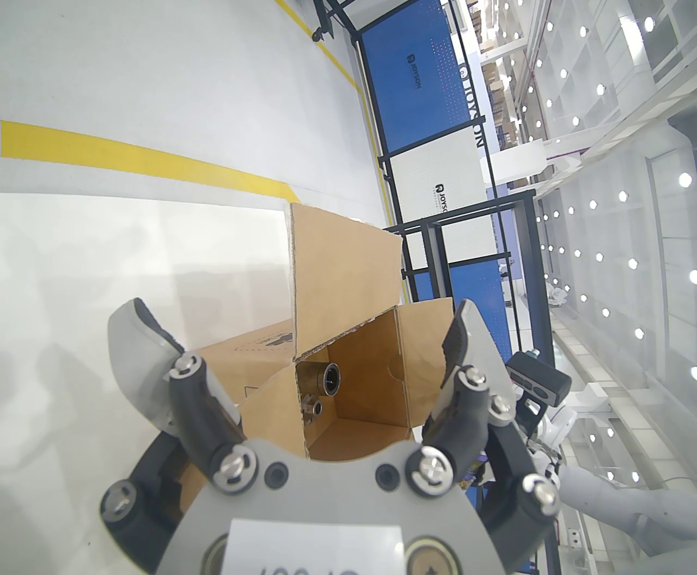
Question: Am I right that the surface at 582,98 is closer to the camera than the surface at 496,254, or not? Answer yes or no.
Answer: No.

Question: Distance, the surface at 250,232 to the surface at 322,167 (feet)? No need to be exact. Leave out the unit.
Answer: 6

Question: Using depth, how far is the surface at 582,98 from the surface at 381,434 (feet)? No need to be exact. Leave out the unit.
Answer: 18

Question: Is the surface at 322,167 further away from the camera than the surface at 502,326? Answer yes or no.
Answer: No.

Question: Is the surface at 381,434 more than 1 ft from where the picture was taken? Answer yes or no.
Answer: Yes.

